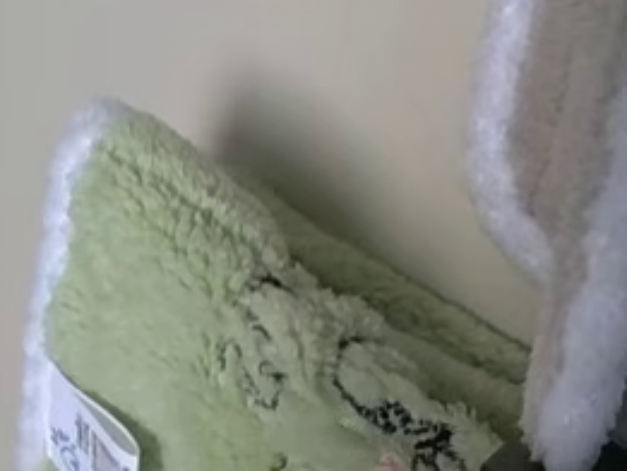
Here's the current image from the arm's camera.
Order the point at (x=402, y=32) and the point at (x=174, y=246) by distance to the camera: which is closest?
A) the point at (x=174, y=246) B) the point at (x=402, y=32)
A
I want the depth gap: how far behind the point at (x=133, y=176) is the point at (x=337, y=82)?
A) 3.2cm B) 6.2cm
A
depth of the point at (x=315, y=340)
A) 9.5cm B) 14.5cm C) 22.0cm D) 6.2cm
B
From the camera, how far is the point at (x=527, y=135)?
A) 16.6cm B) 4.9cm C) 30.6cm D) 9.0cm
A
